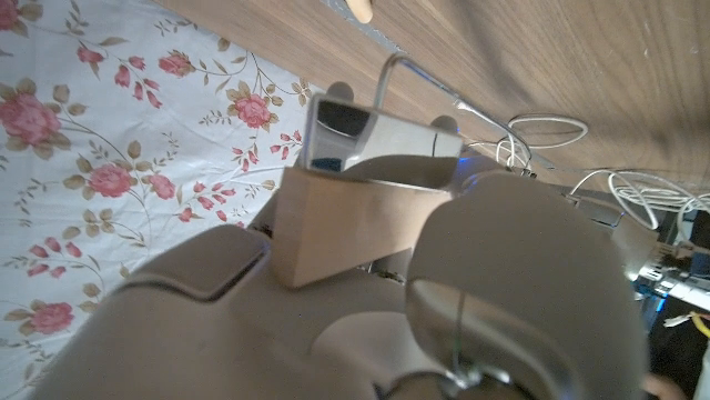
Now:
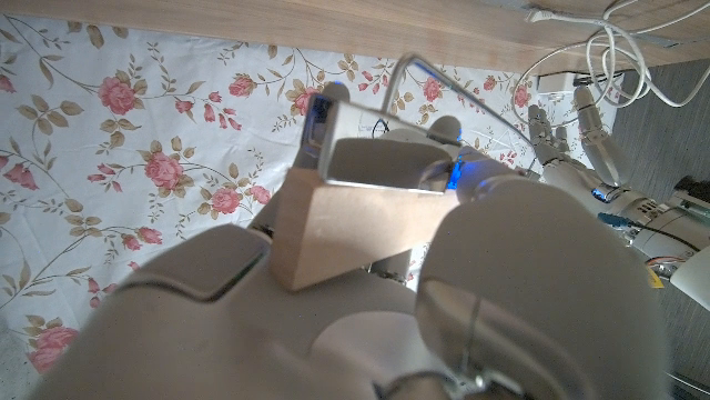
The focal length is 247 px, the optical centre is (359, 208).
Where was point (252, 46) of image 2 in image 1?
[202, 31]
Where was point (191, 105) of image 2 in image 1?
[100, 58]
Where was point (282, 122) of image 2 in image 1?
[214, 118]
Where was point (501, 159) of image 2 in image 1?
hidden
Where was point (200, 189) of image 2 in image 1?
[77, 157]
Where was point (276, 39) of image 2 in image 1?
[230, 35]
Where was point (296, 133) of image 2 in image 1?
[228, 134]
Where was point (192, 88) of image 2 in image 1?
[109, 41]
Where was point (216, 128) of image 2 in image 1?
[127, 95]
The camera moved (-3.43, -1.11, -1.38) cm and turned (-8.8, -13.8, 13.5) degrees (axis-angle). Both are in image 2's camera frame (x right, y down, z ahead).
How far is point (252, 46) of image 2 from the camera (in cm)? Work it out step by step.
In image 1: (202, 31)
Lens distortion: small, but non-square pixels can throw off triangulation
Depth by eye ≈ 43.6 cm
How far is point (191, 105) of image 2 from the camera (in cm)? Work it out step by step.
In image 1: (100, 58)
Lens distortion: small, but non-square pixels can throw off triangulation
Depth by eye ≈ 42.8 cm
